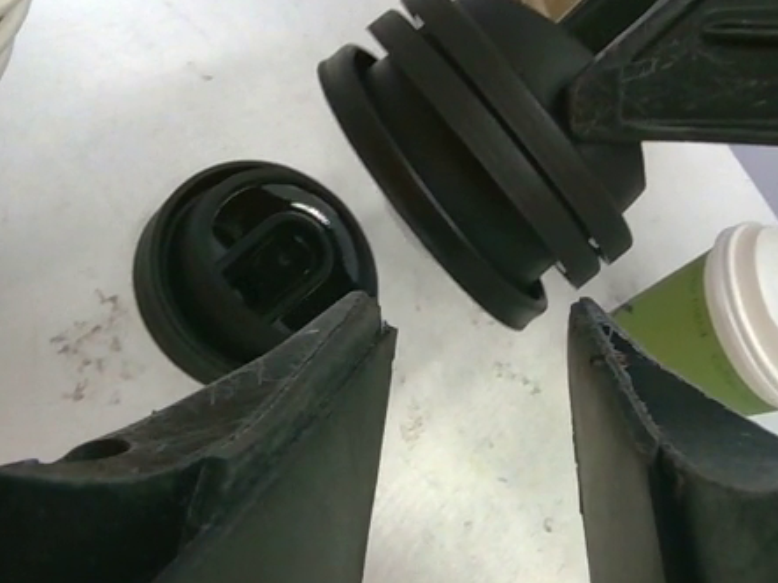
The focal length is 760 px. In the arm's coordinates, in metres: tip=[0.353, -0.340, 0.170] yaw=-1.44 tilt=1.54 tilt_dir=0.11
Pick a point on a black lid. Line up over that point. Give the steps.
Black lid: pixel (252, 253)
Spot straight below the gripper: (168, 492)
Error right in the picture ~ -0.003 m
Error up in the picture ~ 0.073 m
Picture right, in the arm's axes = (cos(yaw), sin(yaw)) = (cos(-1.44), sin(-1.44)) = (0.130, -0.991)
Picture up, in the arm's axes = (-sin(yaw), cos(yaw)) = (0.991, 0.130)
Move = error right * picture right + error up * picture up = -0.003 * (0.130, -0.991) + 0.073 * (0.991, 0.130) = (0.072, 0.012) m
Target = tip + move = (0.353, -0.340) + (0.072, 0.012) = (0.425, -0.328) m
Length of the move = sqrt(0.072**2 + 0.012**2) = 0.073 m
Lined up to begin with (within 0.02 m)? 0.073 >= 0.02, so no
